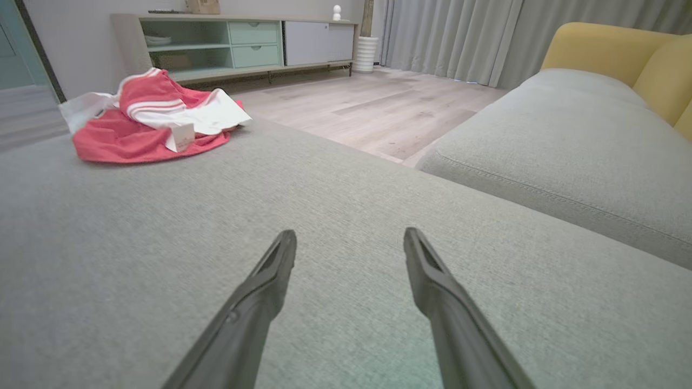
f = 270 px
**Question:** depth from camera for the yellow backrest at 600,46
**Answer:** 179.7 cm.

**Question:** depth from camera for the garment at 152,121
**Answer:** 34.2 cm.

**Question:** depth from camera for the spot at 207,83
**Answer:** 213.8 cm.

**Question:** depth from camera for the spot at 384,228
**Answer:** 21.8 cm.

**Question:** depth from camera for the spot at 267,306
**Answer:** 7.9 cm.

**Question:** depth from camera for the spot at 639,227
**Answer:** 34.5 cm.

